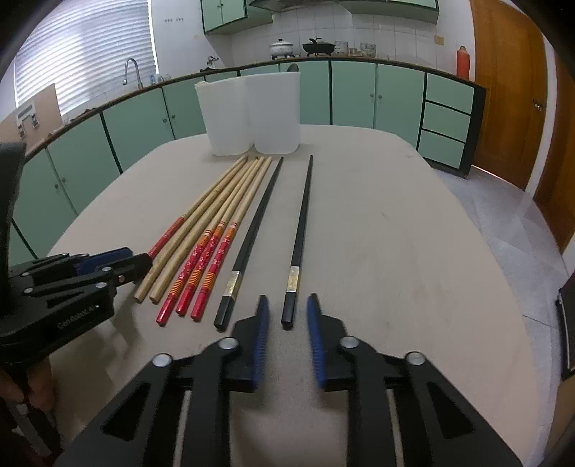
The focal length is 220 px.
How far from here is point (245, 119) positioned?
0.28 meters

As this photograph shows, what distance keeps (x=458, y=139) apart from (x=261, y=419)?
6.087 ft

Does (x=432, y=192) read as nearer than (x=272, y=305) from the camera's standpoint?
No

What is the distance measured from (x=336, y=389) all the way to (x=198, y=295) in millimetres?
107

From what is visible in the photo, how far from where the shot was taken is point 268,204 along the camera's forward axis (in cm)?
20.6

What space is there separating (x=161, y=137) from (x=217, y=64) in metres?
1.41

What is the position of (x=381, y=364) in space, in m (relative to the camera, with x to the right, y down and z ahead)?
(0.032, 0.041, 0.062)

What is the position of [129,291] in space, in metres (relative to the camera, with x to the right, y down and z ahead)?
(-0.126, 0.038, 0.140)

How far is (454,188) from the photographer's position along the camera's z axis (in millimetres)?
1177

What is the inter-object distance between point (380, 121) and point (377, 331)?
177.0 cm

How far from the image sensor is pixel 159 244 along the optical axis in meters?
0.17

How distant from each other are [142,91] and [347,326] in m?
1.75

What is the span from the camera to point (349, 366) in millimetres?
67

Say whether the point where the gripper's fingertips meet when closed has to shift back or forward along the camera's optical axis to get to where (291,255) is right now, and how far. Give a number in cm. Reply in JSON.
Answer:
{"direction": "forward", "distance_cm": 2.8}

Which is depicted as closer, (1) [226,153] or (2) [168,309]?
(2) [168,309]

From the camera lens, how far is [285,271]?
14.7 cm

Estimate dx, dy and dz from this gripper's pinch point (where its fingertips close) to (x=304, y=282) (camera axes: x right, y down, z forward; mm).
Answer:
(9, -12, 10)

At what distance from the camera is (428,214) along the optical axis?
180mm

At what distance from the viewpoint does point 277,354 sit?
106mm

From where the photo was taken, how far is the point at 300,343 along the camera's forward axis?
0.11 metres

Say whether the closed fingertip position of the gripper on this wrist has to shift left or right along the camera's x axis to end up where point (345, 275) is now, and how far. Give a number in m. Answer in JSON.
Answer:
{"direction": "right", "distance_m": 0.037}

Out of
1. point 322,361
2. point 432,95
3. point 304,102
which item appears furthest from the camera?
point 304,102

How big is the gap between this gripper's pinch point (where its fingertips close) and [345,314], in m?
0.03

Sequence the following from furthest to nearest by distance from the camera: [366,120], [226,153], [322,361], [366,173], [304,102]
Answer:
1. [304,102]
2. [366,120]
3. [226,153]
4. [366,173]
5. [322,361]

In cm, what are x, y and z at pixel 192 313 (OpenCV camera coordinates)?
(-5.8, 4.2, 12.1)

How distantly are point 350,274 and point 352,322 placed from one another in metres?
0.04

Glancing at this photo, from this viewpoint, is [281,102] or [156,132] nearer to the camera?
[281,102]
